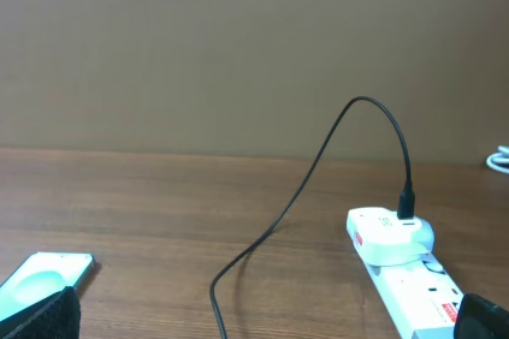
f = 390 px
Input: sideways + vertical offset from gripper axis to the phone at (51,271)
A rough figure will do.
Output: left by 209 millimetres, down by 172 millimetres
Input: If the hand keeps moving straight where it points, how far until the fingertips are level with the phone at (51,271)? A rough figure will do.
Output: 223 millimetres
